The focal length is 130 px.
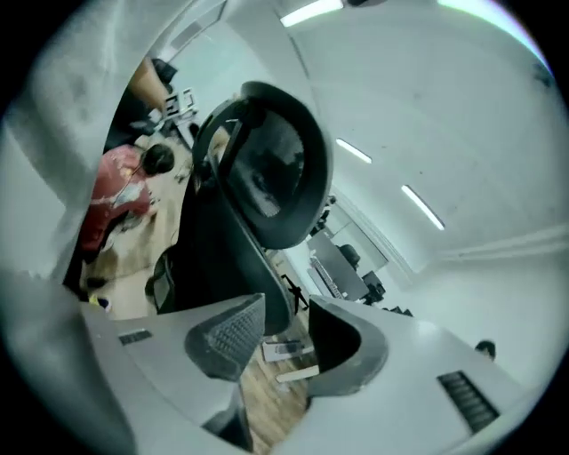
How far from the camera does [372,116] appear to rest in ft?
7.308

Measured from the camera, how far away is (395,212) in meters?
3.445

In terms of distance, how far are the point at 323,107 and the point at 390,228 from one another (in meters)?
4.358

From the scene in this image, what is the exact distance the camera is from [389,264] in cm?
346.2

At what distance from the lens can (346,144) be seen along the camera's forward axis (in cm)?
311.3

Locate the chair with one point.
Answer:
(249, 195)

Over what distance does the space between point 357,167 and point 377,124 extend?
219.6 cm

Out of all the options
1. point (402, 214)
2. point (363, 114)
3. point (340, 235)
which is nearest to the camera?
point (363, 114)

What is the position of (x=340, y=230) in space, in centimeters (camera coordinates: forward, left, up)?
(463.8, -196.9, -8.1)

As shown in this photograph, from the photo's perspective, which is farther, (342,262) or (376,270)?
(376,270)

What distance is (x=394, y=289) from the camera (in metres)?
3.215

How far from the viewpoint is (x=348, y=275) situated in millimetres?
1288

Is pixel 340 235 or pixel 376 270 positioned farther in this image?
pixel 340 235

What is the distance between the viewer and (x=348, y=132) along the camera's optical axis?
3.507 metres

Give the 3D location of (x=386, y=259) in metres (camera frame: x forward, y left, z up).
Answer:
(3.643, -3.212, -0.977)

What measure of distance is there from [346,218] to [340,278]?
12.402 feet

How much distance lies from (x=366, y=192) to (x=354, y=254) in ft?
10.047

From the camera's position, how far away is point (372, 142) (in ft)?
9.557
